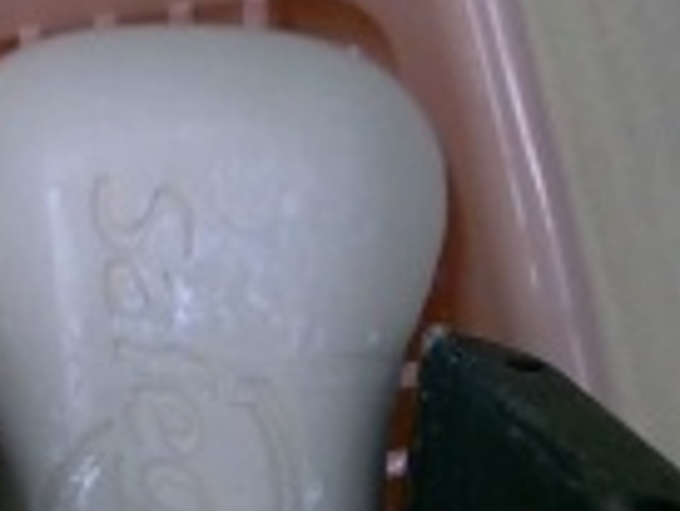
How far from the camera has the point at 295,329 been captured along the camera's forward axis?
0.267 feet

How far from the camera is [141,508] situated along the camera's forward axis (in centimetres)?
7.5

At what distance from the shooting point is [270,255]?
8.1 cm

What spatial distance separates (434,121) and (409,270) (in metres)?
0.041

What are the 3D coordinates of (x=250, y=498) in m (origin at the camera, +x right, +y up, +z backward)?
(-0.006, -0.018, -0.078)

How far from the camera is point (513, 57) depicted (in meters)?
0.123

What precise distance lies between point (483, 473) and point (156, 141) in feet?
0.114

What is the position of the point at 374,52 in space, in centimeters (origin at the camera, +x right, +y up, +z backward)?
(0.3, 2.3, -12.7)

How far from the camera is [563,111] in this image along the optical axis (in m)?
0.159

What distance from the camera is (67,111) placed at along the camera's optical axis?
0.271ft

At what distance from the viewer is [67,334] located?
0.078 meters

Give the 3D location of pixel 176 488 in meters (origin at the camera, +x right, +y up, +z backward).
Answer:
(-0.012, -0.017, -0.076)

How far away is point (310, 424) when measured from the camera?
0.081m

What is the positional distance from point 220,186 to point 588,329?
0.054 meters

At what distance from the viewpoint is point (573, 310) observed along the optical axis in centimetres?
12.1
